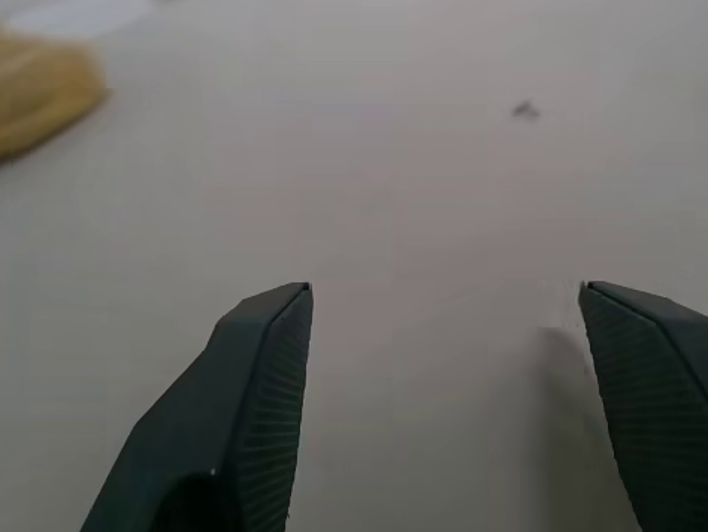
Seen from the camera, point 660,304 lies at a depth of 8.0 centimetres.
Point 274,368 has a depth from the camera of 7.4 centimetres.
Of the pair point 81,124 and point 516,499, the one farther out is point 81,124.
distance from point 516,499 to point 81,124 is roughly 15.4 centimetres
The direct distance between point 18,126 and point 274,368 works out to 13.5 centimetres.
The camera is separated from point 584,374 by 9.5 centimetres.
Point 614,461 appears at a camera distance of 8.3 centimetres.
